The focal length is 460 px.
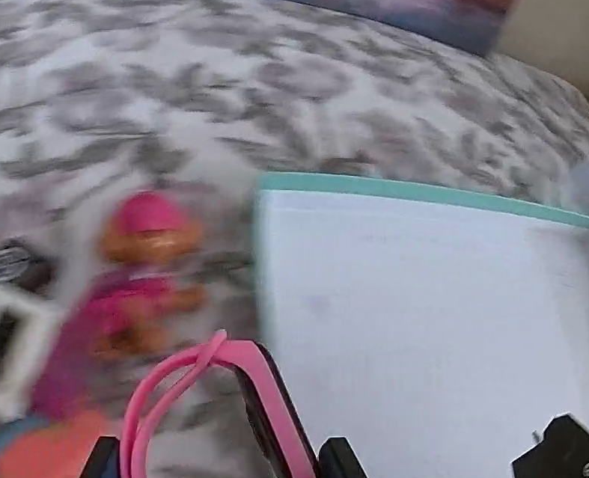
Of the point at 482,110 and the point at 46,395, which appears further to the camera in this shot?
the point at 482,110

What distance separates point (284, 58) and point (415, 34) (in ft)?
0.559

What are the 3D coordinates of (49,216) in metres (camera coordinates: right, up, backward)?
(-0.132, 0.017, -0.226)

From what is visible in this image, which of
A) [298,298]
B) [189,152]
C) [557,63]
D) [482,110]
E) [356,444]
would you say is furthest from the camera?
[557,63]

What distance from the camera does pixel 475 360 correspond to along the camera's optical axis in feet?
0.817

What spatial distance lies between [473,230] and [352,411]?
0.508ft

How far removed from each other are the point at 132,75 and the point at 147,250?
0.533ft

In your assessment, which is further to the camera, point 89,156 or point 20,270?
point 89,156

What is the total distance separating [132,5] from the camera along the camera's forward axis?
1.126 ft

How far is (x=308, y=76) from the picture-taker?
0.337 m

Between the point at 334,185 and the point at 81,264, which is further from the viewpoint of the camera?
the point at 334,185

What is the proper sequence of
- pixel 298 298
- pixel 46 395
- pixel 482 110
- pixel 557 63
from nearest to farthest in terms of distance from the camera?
pixel 46 395
pixel 298 298
pixel 482 110
pixel 557 63

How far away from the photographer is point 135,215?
20.1cm

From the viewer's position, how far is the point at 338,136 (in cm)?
31.1

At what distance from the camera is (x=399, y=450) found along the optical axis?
21.0cm

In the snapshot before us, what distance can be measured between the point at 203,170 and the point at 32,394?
0.523 feet

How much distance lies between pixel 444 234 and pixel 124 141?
0.678 ft

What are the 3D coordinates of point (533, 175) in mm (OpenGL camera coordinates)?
(209, 64, -361)

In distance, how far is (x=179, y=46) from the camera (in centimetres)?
32.3

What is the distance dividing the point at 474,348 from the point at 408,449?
77mm

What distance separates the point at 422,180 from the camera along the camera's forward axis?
0.312 m

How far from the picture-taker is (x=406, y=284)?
0.854 feet

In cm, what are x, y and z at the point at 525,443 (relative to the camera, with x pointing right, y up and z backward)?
(14.5, -11.2, -23.2)
